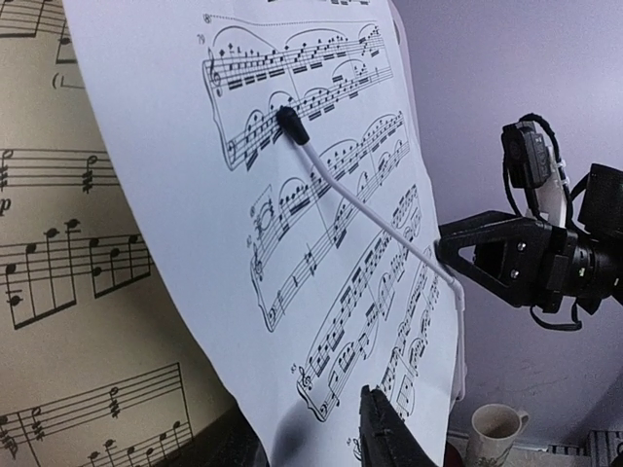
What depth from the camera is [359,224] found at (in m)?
0.138

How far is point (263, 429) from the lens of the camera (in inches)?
3.03

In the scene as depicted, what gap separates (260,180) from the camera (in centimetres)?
8.9

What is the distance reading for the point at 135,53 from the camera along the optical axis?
5.5 centimetres

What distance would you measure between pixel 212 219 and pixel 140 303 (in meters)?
0.024

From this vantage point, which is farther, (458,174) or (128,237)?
(458,174)

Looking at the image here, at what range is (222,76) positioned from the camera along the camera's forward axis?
0.253 ft

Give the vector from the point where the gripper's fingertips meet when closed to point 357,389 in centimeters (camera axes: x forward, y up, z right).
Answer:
(2.7, -0.8, 1.6)

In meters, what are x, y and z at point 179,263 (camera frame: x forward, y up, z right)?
(0.065, -0.006, -0.026)

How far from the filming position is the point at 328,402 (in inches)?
4.08

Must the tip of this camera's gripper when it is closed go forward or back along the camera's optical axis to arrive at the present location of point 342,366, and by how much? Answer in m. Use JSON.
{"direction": "forward", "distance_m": 0.020}

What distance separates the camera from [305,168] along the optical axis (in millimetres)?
110

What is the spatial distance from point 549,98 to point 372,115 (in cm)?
51.1

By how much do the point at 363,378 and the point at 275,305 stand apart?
2.37 inches

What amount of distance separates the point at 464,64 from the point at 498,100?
89 millimetres

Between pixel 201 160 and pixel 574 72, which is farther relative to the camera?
pixel 574 72

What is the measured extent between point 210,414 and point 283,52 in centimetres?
11.1

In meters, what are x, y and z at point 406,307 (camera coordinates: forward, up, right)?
(0.172, -0.038, 0.049)

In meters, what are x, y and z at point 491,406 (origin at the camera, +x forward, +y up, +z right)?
(0.514, -0.313, 0.325)

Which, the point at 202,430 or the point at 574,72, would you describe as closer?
the point at 202,430

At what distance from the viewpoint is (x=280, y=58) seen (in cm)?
10.1

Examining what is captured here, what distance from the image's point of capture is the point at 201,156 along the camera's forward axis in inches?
2.78

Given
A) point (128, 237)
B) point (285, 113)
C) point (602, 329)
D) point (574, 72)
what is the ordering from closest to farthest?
point (128, 237) < point (285, 113) < point (574, 72) < point (602, 329)

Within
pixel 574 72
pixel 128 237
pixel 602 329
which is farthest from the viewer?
pixel 602 329

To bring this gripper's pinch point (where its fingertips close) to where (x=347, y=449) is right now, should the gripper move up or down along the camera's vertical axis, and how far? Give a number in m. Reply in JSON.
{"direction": "down", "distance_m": 0.027}

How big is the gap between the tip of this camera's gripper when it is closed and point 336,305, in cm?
3.5

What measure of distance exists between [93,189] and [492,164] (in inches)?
23.96
